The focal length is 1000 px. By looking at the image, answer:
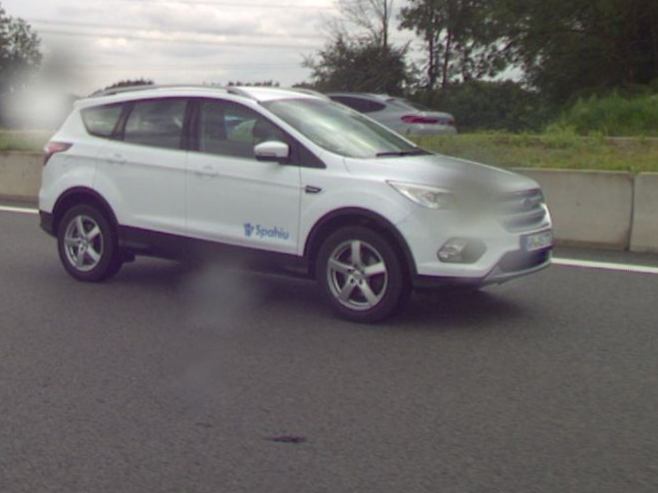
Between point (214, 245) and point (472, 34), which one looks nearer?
point (214, 245)

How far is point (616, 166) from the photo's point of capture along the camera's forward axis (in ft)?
40.4

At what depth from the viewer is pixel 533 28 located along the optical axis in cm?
7220

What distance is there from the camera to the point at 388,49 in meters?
70.0

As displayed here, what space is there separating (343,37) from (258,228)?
2511 inches

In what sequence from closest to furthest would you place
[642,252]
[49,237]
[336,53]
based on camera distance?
[49,237]
[642,252]
[336,53]

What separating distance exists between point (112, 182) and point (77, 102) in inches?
53.8

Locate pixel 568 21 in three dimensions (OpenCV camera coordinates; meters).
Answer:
(16.25, -15.35, 72.68)

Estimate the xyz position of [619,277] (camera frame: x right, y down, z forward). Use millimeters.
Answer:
(2479, 218, 9632)

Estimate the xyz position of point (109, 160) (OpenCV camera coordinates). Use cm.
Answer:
(-188, -70, 847)

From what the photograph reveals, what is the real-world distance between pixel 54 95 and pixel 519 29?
220 ft

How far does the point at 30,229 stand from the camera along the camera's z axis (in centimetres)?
883

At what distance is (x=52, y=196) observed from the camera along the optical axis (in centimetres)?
869

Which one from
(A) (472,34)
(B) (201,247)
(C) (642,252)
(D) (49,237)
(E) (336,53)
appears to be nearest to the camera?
(B) (201,247)

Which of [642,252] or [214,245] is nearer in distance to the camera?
[214,245]

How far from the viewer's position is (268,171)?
883 cm

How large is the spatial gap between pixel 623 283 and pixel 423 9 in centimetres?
5654

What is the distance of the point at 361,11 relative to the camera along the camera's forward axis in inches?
2686

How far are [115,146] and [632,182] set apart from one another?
5712 millimetres

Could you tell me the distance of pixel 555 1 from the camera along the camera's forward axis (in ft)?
239

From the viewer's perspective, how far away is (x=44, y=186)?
8750 millimetres

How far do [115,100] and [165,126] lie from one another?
2.13 ft

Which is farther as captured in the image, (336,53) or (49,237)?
(336,53)
